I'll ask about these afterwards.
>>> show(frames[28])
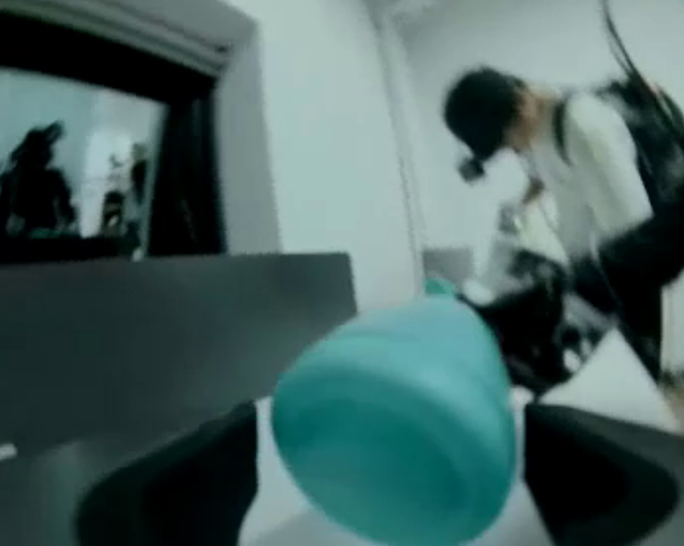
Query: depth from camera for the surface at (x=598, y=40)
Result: 1.11 metres
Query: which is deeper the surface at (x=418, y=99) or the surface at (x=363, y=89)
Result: the surface at (x=418, y=99)
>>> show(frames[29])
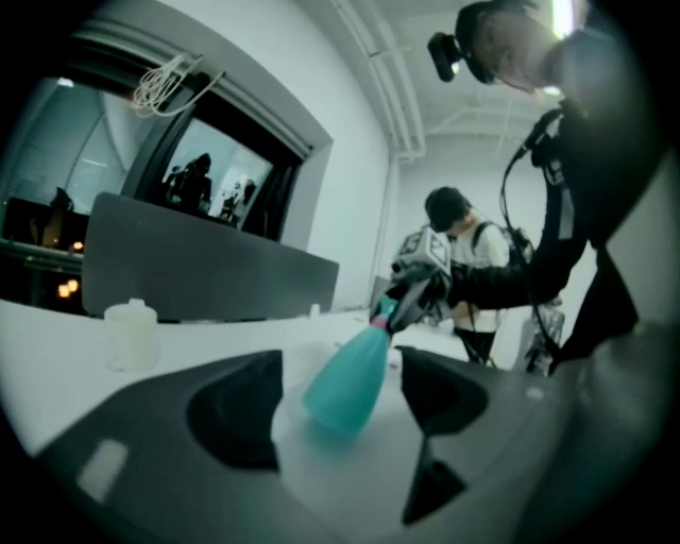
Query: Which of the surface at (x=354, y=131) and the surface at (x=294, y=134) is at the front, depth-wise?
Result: the surface at (x=294, y=134)
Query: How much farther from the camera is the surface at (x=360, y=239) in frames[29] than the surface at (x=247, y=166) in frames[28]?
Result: 0.49 metres
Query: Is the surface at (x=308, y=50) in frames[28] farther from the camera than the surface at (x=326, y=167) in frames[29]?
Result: yes
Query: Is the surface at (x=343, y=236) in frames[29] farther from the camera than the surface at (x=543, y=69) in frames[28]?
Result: no
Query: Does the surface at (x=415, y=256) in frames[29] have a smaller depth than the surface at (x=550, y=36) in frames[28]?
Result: yes
